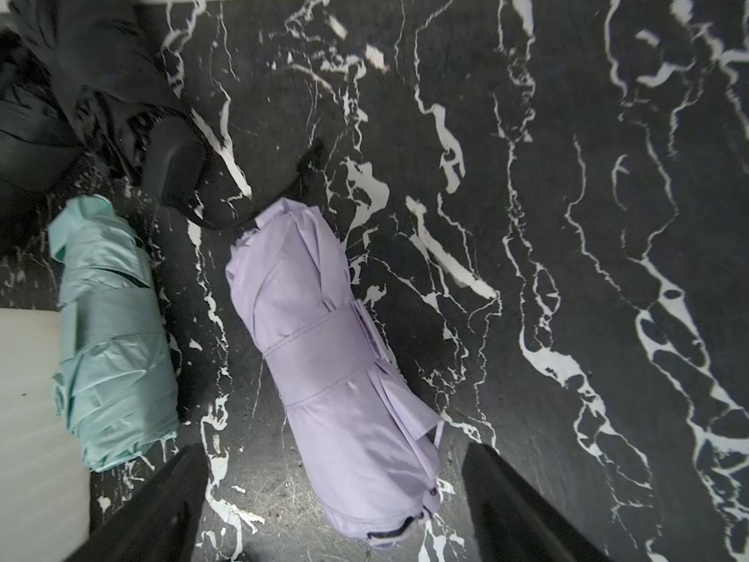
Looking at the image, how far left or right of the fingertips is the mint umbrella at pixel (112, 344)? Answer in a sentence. The left/right displacement of the mint umbrella at pixel (112, 344) relative to the tool tip is 134 millimetres to the left.
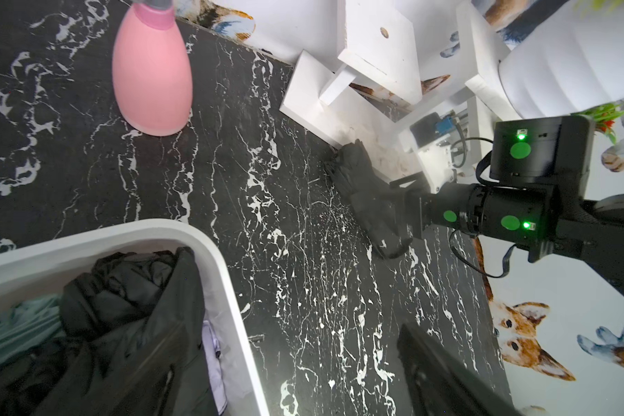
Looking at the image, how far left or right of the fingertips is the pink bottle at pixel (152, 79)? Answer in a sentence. The left/right displacement of the pink bottle at pixel (152, 79) relative to the tool tip is 140 millimetres to the left.
